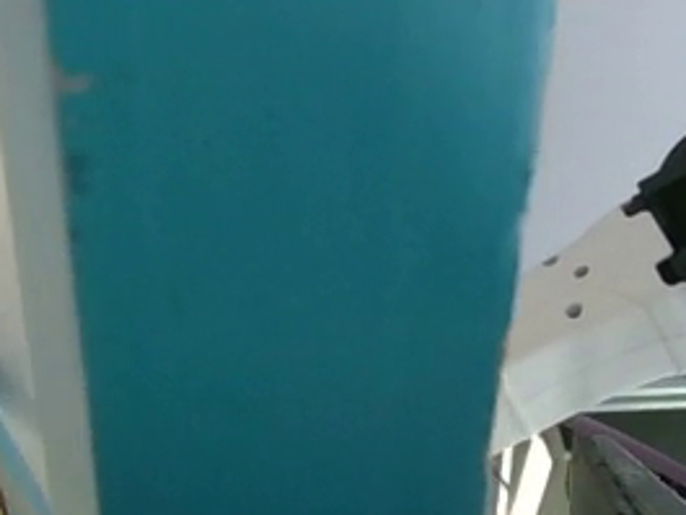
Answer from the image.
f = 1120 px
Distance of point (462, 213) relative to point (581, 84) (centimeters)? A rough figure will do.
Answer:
73 centimeters
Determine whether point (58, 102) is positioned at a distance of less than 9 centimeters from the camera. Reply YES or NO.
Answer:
YES
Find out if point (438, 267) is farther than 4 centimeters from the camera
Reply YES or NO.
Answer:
YES
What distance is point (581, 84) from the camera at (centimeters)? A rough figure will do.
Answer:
77 centimeters
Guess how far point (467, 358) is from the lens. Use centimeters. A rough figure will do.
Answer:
6 centimeters
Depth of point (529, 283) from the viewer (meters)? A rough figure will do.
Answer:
0.47 meters
